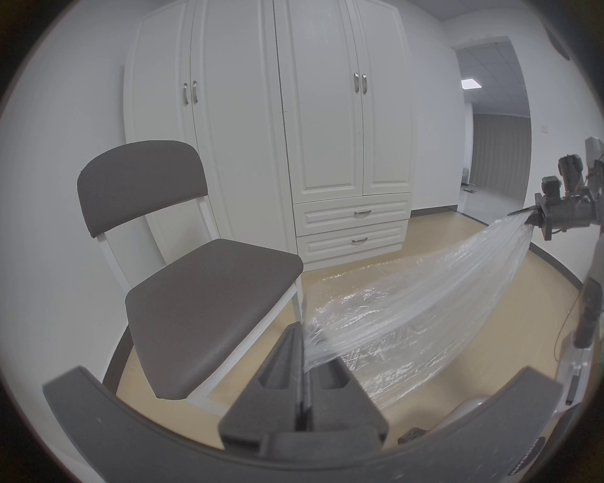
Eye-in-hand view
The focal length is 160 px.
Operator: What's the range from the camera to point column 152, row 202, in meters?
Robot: 0.347 meters
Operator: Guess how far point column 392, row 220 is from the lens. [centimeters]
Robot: 97.3 centimeters
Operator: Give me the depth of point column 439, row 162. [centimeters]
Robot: 142.8 centimeters
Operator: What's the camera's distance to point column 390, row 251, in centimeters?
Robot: 110.8 centimeters
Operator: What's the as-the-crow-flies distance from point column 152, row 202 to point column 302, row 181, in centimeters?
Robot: 62.0 centimeters
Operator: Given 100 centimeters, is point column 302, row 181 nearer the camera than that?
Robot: yep
